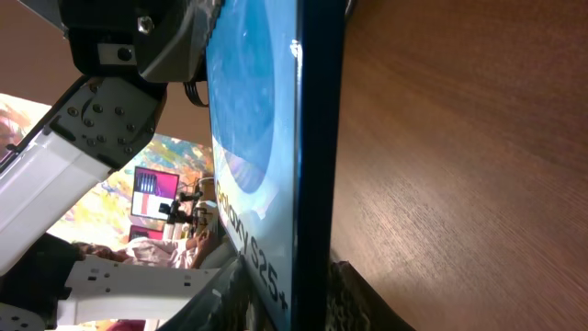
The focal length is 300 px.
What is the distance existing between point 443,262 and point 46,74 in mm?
885

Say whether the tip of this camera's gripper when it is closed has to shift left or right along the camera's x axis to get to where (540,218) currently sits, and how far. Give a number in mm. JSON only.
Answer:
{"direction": "right", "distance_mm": 203}

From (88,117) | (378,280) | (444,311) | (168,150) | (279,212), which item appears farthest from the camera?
(168,150)

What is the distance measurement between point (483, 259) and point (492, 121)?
0.134 meters

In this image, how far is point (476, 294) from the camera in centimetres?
27.4

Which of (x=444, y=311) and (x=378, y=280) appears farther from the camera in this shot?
(x=378, y=280)

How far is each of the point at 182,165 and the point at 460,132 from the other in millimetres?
2395

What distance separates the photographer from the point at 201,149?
2.467 meters

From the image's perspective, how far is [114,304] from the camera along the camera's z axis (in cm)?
33.0

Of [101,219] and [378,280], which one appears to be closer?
[378,280]

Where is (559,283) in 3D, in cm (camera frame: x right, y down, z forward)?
(20.1, 8.9, 22.1)

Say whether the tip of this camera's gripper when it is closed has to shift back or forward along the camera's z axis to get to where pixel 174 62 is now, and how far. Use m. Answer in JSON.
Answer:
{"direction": "forward", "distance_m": 0.018}

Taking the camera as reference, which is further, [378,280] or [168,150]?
[168,150]

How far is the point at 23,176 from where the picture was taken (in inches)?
8.81

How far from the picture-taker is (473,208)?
0.293 m

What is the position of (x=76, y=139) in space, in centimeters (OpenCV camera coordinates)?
(-15.4, -1.8, 21.1)

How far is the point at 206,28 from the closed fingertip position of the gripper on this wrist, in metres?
0.083

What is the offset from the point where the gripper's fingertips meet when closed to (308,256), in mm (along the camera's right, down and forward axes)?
(3, -18, -40)

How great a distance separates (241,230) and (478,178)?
11.36 inches

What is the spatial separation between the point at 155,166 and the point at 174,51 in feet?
8.313

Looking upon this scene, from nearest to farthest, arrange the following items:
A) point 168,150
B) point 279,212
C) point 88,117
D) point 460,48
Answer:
point 279,212 < point 88,117 < point 460,48 < point 168,150

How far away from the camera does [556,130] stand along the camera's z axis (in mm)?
242

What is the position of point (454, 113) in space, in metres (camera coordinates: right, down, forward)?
(0.185, -0.058, 0.337)

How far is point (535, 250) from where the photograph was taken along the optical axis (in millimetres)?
239

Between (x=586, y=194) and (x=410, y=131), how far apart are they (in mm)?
199

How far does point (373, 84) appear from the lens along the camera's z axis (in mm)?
494

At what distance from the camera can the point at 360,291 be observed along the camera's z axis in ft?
0.234
